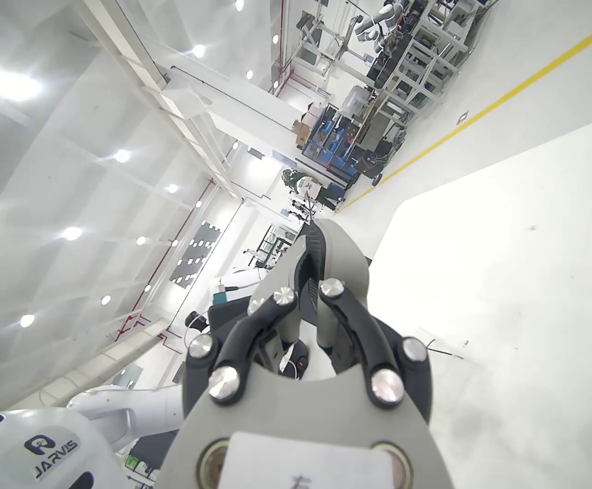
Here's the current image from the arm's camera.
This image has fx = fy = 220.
estimated depth of the point at (392, 22): 3.1 metres
how much farther the point at (260, 97) is than the point at (514, 291): 3.7 metres
camera-to-point at (269, 20) distance: 4.1 metres
sensor-to-point at (483, 165) distance: 1.6 metres
distance from the point at (260, 97) to the point at (349, 384): 4.7 metres
more distant: the point at (506, 403) or the point at (349, 384): The point at (506, 403)
distance the point at (392, 22) to the point at (483, 165): 3.0 metres
